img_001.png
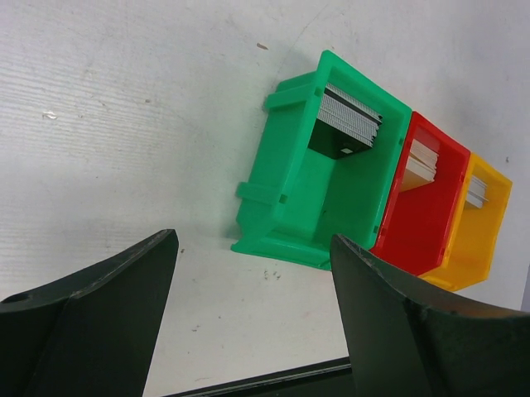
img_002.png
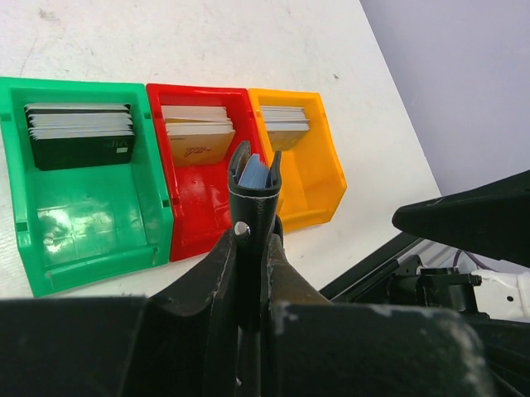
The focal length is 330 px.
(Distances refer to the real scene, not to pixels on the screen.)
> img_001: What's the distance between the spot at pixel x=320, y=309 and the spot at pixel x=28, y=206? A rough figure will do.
about 0.32m
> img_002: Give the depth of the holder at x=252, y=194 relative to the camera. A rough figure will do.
about 0.11m
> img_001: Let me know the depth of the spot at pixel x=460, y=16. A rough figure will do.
about 0.46m
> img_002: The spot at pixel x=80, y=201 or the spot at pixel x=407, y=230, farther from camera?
the spot at pixel x=80, y=201
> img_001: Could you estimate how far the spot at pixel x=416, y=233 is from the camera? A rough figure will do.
about 0.40m
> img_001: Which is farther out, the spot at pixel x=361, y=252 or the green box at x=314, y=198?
the green box at x=314, y=198
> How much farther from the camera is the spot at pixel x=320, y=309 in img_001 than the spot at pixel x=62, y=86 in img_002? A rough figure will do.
0.11m
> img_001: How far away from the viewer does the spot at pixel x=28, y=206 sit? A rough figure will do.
about 0.24m
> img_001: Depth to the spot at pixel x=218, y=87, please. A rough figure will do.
about 0.30m
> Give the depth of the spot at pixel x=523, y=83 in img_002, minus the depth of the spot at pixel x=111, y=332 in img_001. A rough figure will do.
0.49m
